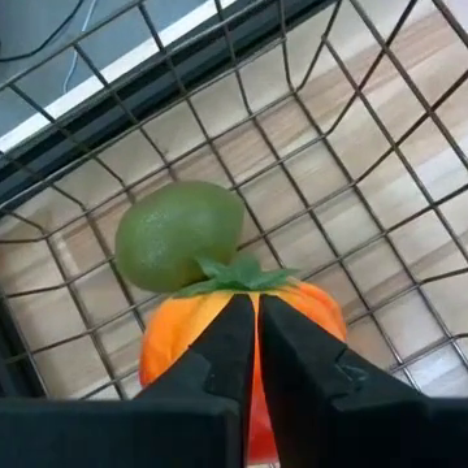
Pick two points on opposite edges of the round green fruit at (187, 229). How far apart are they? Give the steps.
Physical size ≈ 6.0 cm
Opposite edges: (120, 270), (238, 199)
Apparent size = √((238 - 120)² + (270 - 199)²) = 138 px
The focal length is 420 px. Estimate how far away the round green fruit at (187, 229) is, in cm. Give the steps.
Distance = focal length · physical size / apparent size = 420 · 6.0 / 138 = 18.3 cm
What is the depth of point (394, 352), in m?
0.19
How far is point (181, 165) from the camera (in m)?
0.22
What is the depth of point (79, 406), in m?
0.04
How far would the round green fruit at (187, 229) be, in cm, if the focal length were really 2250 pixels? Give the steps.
Distance = focal length · physical size / apparent size = 2250 · 6.0 / 138 = 97.8 cm
